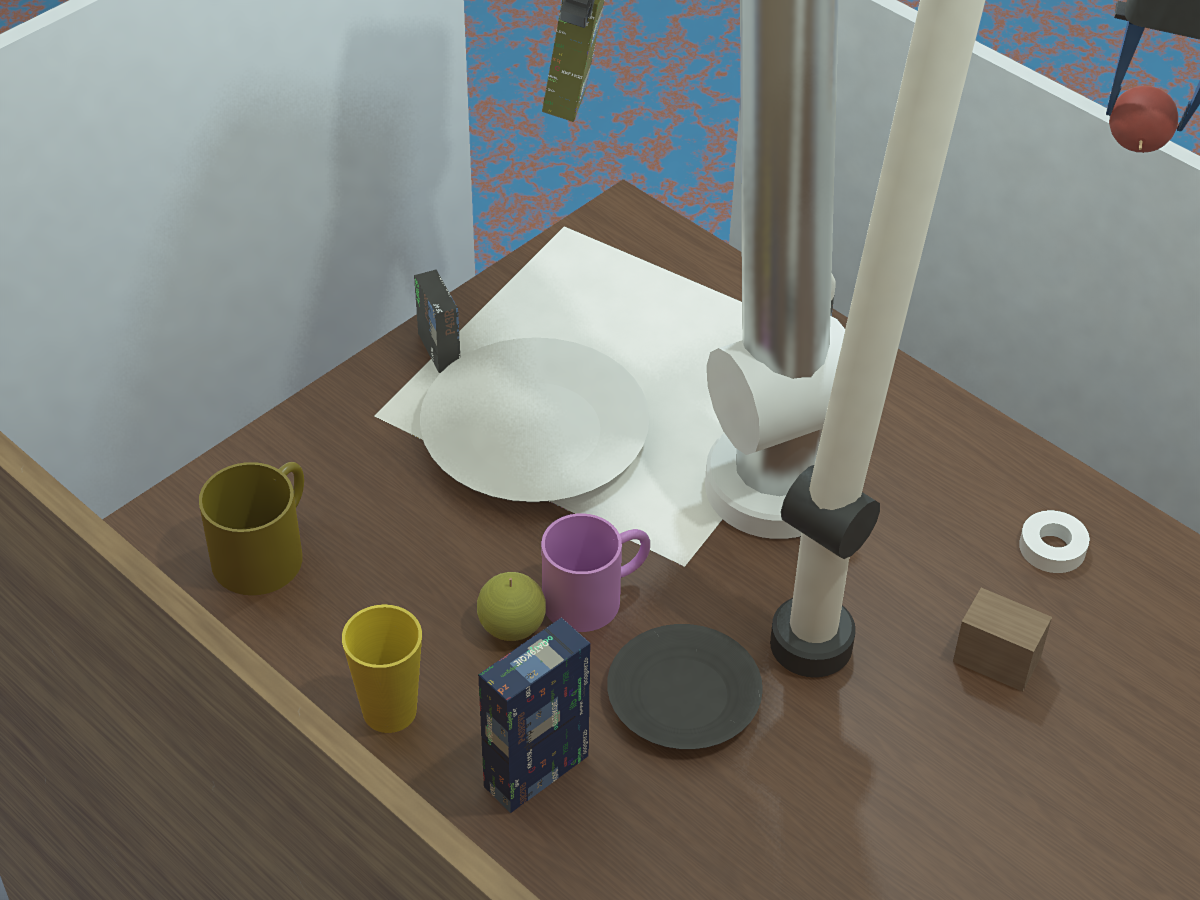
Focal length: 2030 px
**Range to the spot at pixel (x=718, y=513)?
a) 2.04 m
b) 1.07 m
c) 3.88 m
d) 0.57 m**
a

**I want to know how far the plate at (x=684, y=686) is from the mug at (x=250, y=507).
a) 0.90 m
b) 0.47 m**
b

**depth from camera for the spot at pixel (x=468, y=607)
a) 1.96 m
b) 4.20 m
c) 2.87 m**
a

**Now determine: the plate at (x=684, y=686) or the spot at pixel (x=558, y=340), which is farther from the camera?
a) the plate at (x=684, y=686)
b) the spot at pixel (x=558, y=340)**
b

**Depth reading at the spot at pixel (x=455, y=393)?
a) 3.45 m
b) 8.89 m
c) 5.53 m
d) 2.15 m**
d

**Is the spot at pixel (x=369, y=331) farther from the camera than the mug at (x=250, y=507), or is it the other way around?
a) the mug at (x=250, y=507)
b) the spot at pixel (x=369, y=331)**
b

